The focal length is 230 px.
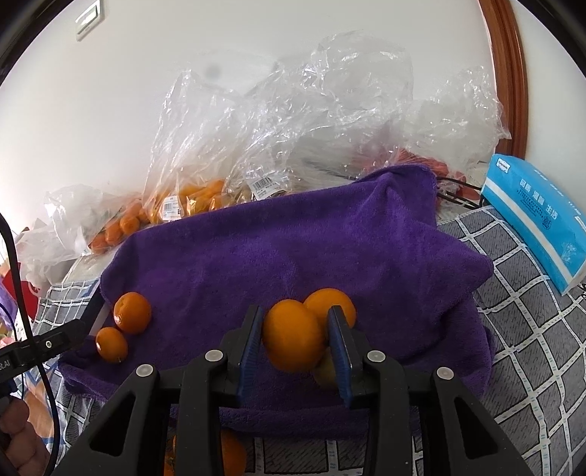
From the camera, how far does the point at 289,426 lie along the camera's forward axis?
0.258 ft

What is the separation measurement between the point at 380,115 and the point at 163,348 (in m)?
0.292

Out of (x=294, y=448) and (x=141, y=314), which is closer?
(x=294, y=448)

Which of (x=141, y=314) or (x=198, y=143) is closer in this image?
(x=141, y=314)

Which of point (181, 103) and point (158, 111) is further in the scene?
point (158, 111)

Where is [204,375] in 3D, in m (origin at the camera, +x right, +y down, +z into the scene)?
(-0.029, 0.045, 0.063)

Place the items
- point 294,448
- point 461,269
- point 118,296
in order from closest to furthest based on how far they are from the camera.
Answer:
1. point 294,448
2. point 461,269
3. point 118,296

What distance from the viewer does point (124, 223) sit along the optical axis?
34.5 cm

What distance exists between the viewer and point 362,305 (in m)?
0.153

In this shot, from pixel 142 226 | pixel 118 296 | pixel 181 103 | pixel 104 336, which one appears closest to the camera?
pixel 104 336

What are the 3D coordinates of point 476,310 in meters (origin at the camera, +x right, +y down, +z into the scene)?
(0.104, 0.039, 0.097)

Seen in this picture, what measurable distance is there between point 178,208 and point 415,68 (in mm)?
449

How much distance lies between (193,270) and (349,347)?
19.4cm

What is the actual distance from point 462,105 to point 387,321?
1.079 ft

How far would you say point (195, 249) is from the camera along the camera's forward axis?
0.827ft

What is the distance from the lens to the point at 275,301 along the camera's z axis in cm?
17.4

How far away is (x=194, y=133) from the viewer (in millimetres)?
304

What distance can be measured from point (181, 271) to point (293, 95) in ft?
0.732

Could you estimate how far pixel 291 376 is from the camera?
125 mm

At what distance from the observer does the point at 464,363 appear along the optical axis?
0.083 metres

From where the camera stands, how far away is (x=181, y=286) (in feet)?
0.694

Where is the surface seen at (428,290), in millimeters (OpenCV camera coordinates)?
(87, 33, 130)

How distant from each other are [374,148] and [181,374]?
0.263m
